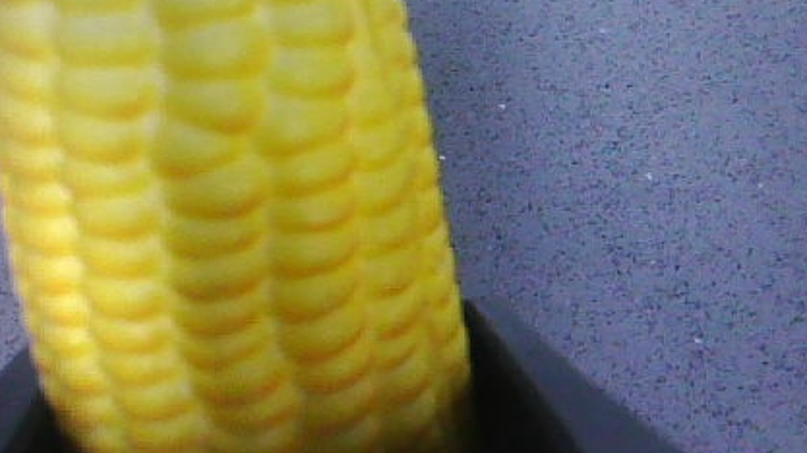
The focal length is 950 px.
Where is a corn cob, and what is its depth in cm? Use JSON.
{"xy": [225, 211], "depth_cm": 8.2}
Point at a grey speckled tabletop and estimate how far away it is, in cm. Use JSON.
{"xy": [680, 115], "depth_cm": 46.9}
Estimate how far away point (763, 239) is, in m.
0.431
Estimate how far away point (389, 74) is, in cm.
8.7
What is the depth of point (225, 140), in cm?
8.0
